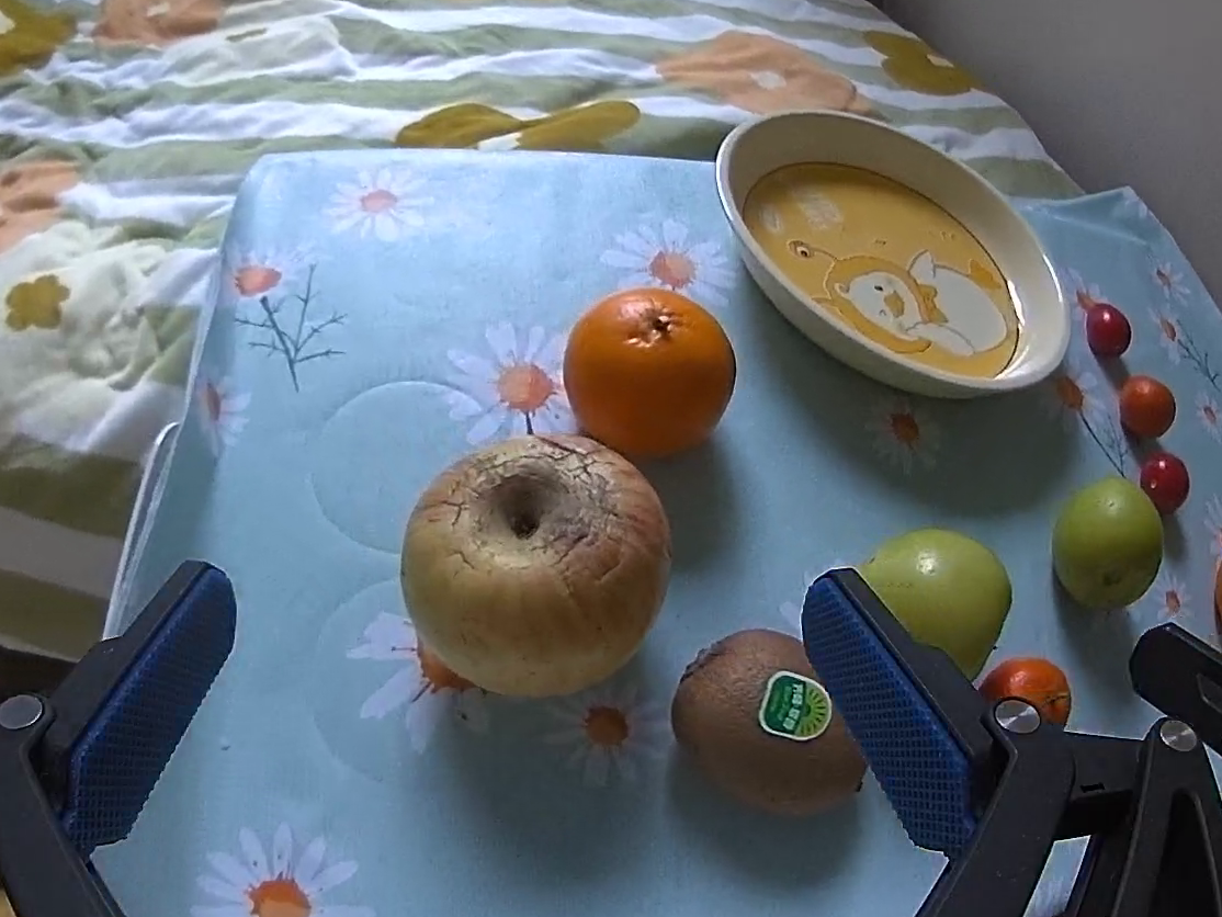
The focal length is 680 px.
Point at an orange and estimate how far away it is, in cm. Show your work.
Pixel: (645, 361)
Edges: (568, 398), (731, 344)
Apparent size = √((731 − 568)² + (398 − 344)²) = 172 px
Physical size ≈ 5.7 cm
Distance from the camera = focal length × physical size ÷ apparent size = 680 × 5.7 ÷ 172 = 22.5 cm
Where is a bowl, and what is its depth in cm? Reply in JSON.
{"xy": [943, 296], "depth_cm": 29.4}
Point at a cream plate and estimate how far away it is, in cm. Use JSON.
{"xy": [798, 137], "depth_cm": 34.1}
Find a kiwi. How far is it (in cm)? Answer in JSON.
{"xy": [719, 702], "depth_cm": 15.9}
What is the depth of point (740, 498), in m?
0.232
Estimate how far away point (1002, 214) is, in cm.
30.6
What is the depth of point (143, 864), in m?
0.140
